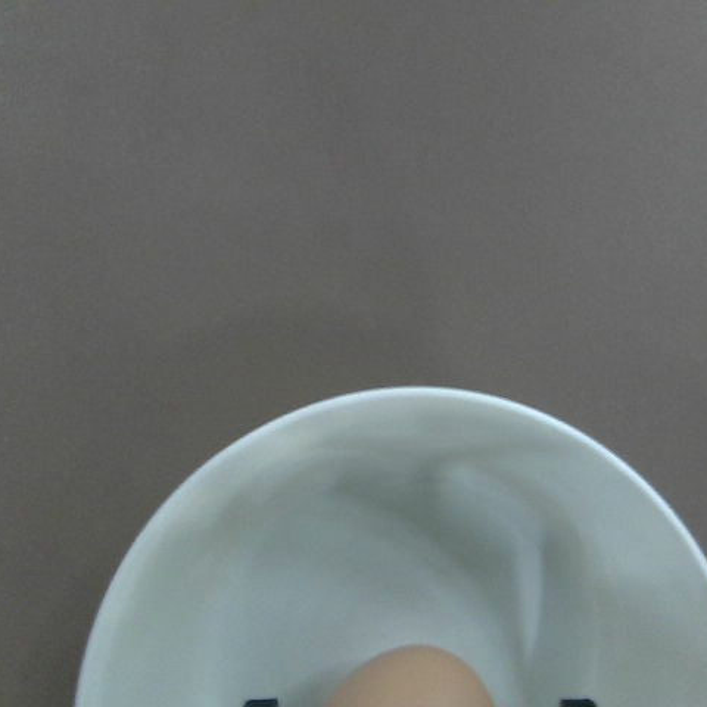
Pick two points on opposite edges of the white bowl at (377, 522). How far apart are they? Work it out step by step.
True span ≈ 10.2 cm
Opposite edges: (133, 547), (697, 547)
Apparent span = 697 − 133 = 564 px
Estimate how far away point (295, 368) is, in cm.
17.4
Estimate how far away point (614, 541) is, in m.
0.140
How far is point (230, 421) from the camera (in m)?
0.172
